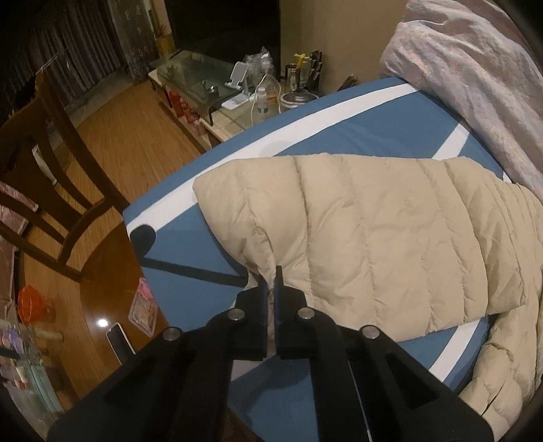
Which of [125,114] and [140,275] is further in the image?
[125,114]

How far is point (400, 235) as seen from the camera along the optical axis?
13.4cm

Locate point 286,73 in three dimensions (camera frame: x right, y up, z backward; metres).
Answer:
(0.058, 0.538, -0.620)

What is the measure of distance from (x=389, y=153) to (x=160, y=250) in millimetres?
245

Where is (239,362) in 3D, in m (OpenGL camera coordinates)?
(-0.020, -0.093, -0.115)

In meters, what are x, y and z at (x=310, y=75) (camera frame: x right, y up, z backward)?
(0.146, 0.538, -0.619)

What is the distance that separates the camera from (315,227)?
0.134 m

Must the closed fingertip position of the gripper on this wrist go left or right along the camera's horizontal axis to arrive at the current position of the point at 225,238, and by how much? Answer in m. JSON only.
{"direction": "left", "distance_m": 0.029}

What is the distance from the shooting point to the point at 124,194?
115.4 cm

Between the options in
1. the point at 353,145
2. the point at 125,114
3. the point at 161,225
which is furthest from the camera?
the point at 125,114

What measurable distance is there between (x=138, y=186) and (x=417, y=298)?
1.472 m

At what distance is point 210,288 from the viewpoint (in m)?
0.141

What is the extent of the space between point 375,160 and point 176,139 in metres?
1.505

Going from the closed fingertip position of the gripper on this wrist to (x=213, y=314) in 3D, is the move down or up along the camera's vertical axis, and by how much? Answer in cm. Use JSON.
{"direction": "down", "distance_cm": 3.0}

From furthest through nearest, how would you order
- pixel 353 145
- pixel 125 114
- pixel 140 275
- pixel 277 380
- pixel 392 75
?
1. pixel 125 114
2. pixel 140 275
3. pixel 392 75
4. pixel 353 145
5. pixel 277 380

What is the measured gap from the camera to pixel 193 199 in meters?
0.175

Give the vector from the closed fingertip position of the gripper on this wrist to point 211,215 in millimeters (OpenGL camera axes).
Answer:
(-39, 39, -7)

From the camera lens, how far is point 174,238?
0.159 meters

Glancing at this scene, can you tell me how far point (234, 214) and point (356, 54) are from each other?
69.7cm

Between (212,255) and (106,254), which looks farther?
(106,254)

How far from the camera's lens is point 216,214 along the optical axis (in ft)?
0.445

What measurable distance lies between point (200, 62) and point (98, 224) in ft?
4.230

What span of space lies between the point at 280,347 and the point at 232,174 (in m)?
0.113

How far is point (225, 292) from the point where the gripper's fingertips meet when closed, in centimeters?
3.6

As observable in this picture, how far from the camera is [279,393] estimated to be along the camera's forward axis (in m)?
0.104

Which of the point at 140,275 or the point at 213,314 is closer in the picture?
the point at 213,314

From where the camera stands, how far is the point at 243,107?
65.2cm
